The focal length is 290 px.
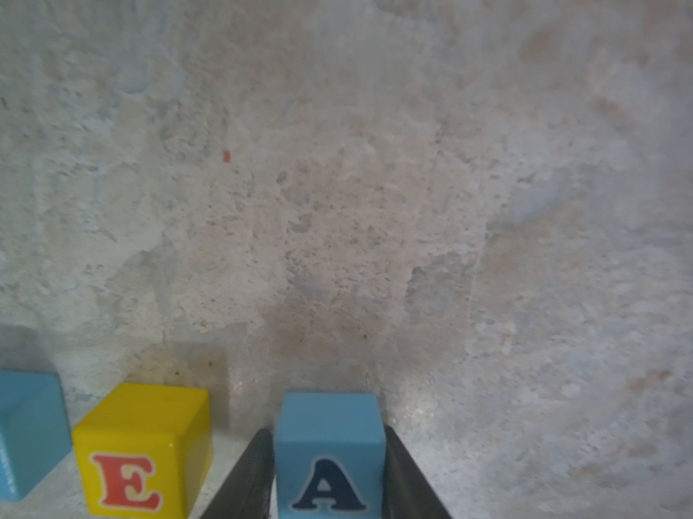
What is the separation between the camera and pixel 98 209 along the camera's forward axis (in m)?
0.07

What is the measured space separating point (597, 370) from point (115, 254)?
5.51 inches

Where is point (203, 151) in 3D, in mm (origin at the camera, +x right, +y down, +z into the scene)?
(-35, -25, 70)

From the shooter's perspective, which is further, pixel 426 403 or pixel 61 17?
pixel 426 403

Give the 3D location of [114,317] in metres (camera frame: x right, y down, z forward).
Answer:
(-0.067, 0.016, 0.079)

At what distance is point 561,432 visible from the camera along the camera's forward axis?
93mm

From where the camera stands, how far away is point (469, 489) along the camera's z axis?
0.320 ft

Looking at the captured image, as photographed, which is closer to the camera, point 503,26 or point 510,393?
point 503,26

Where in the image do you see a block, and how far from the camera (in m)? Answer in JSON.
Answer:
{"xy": [328, 453], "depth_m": 0.070}

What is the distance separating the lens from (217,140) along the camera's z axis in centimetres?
6.9

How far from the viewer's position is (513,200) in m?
0.08

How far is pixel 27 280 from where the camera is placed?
2.96 inches

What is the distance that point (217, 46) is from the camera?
65 millimetres

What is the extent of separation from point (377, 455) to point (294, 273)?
1.90 inches

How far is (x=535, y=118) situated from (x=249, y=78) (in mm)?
66

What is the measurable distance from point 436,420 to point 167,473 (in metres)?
0.08

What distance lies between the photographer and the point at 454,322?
83 mm
